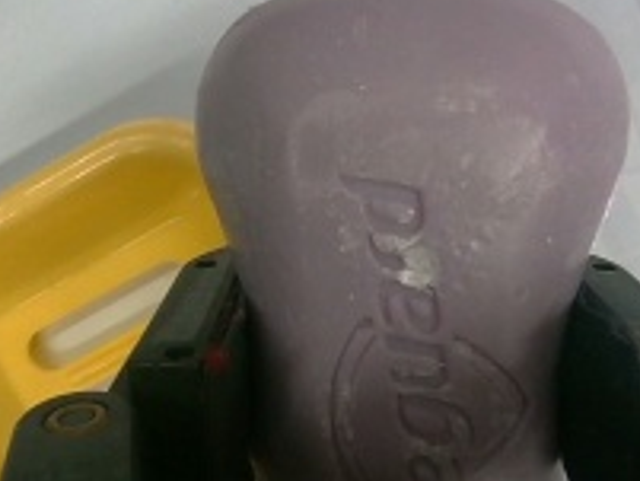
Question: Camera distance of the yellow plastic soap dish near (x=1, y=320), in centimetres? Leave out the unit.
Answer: 15.9

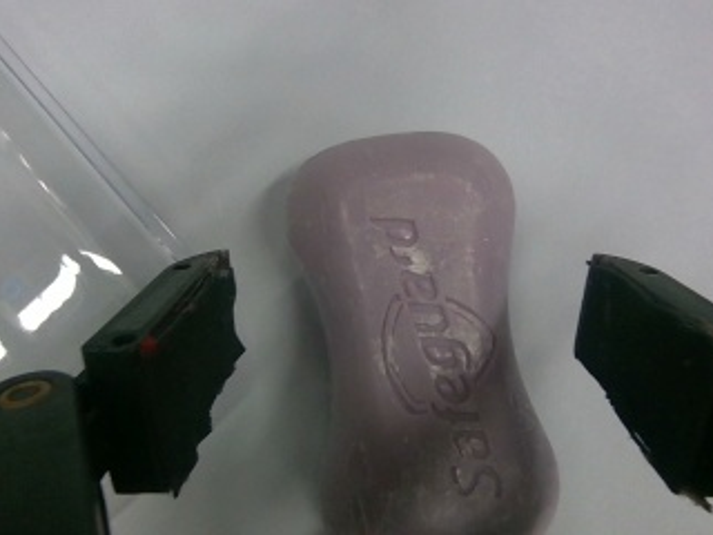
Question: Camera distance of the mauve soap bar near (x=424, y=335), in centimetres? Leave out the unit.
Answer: 9.4

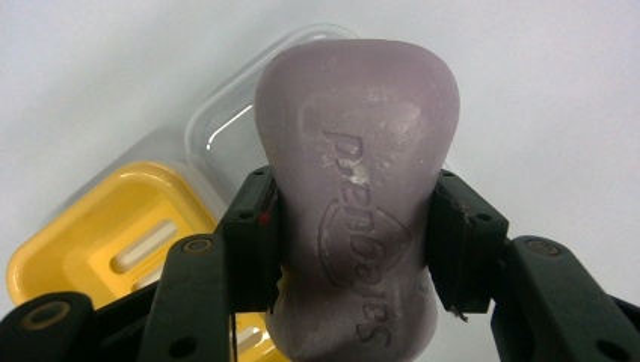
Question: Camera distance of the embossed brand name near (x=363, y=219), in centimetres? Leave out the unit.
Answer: 7.1

